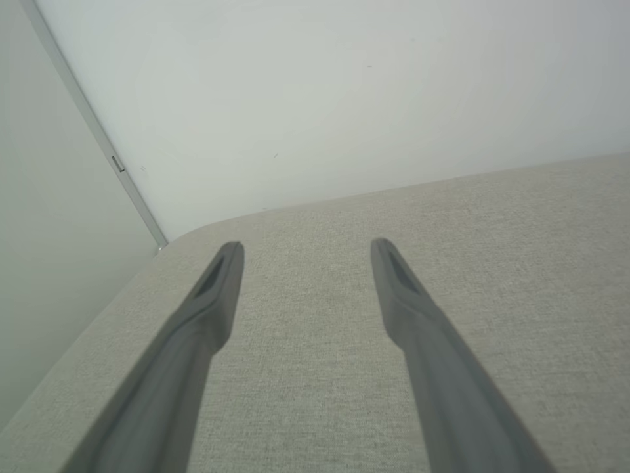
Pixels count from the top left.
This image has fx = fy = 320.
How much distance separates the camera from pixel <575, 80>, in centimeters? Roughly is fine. 49 centimeters.
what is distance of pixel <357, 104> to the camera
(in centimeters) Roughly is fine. 57 centimeters.
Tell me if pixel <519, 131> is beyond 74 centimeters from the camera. Nope.
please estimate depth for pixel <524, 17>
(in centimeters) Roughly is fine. 46 centimeters.
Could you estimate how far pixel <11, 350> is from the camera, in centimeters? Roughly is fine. 48 centimeters.
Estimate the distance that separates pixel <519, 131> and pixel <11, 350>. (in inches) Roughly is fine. 35 inches.
